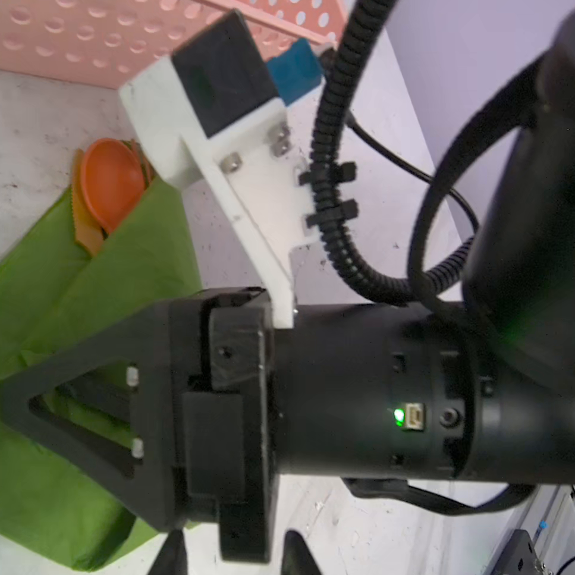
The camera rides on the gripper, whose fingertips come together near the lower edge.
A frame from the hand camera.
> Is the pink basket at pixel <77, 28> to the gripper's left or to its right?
Pretty sure it's left.
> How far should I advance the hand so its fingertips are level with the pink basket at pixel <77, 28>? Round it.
Around 0.17m to go.
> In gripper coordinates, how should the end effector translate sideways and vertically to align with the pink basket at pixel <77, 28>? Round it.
You'd move 0.07m to the left and 0.12m up.
